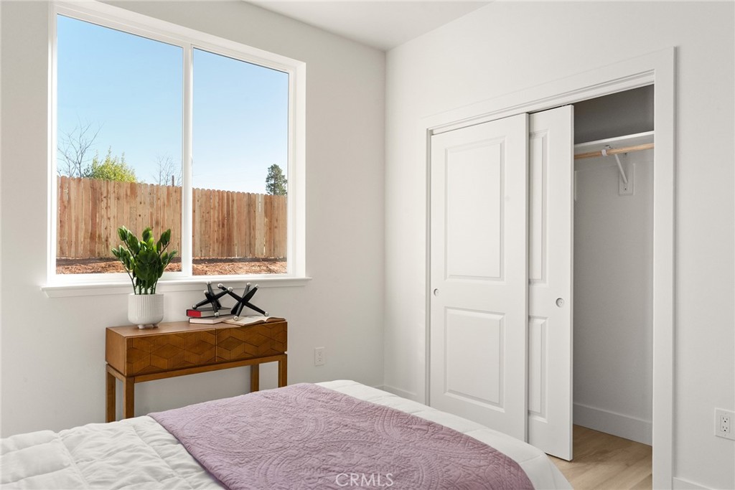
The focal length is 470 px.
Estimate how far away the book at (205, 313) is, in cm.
278.9
